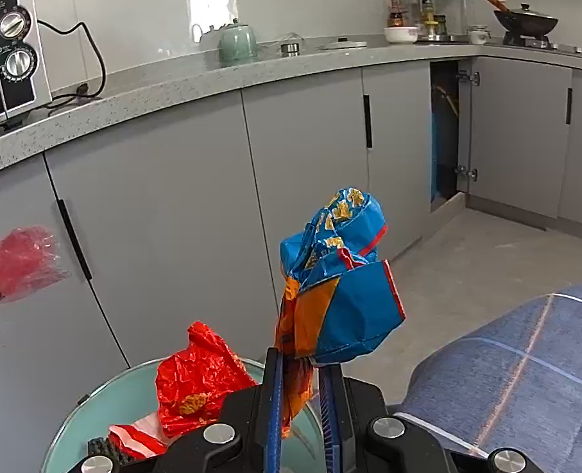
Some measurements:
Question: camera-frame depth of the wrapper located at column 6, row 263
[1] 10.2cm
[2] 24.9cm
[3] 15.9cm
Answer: 3

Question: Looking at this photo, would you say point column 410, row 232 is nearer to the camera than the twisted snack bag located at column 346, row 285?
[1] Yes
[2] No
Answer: 2

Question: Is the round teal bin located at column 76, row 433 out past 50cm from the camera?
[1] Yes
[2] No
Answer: 2

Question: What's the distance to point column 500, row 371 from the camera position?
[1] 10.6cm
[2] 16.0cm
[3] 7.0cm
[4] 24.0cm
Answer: 4

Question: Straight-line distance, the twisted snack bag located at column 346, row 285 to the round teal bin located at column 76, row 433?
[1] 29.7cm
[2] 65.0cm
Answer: 1

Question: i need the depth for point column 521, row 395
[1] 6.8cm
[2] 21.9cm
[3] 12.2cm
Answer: 2

